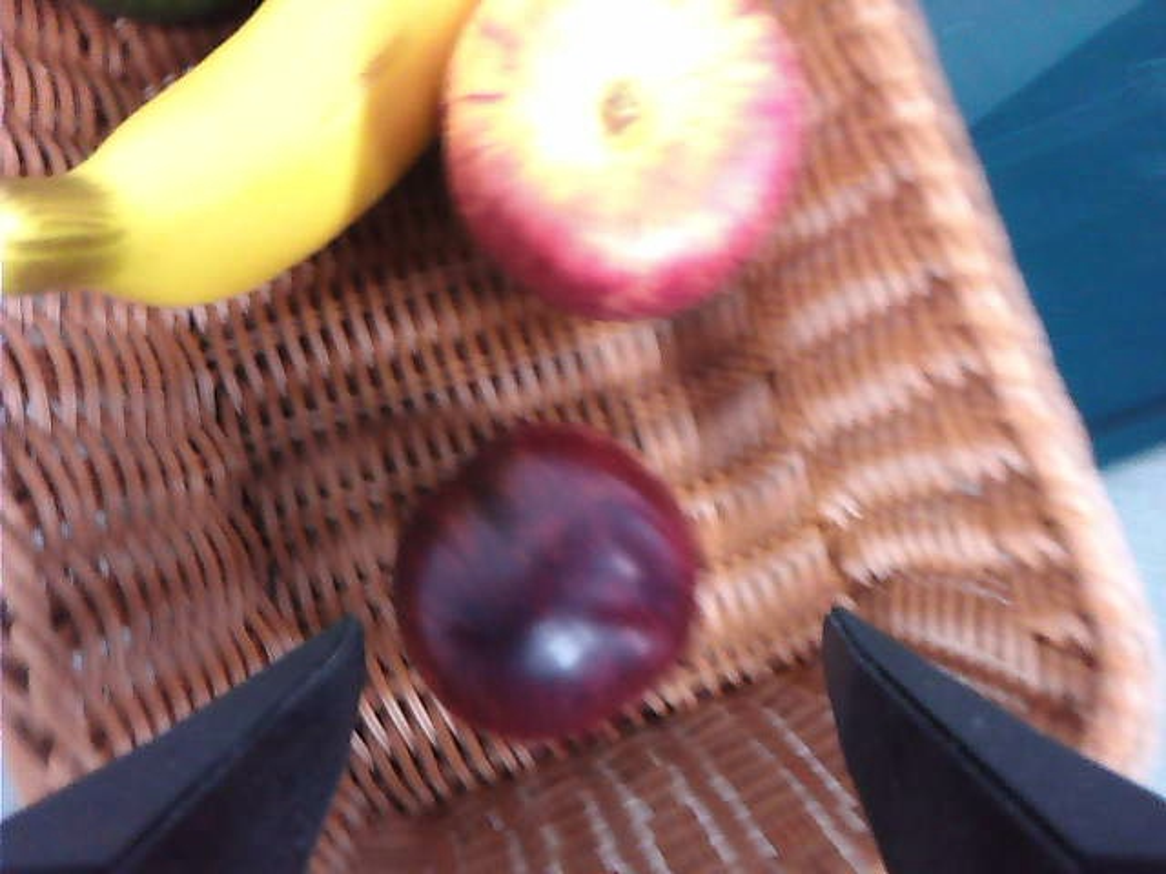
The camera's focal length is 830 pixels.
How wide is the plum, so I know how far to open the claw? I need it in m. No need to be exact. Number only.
0.05
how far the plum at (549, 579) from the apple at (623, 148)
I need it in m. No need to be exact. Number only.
0.07
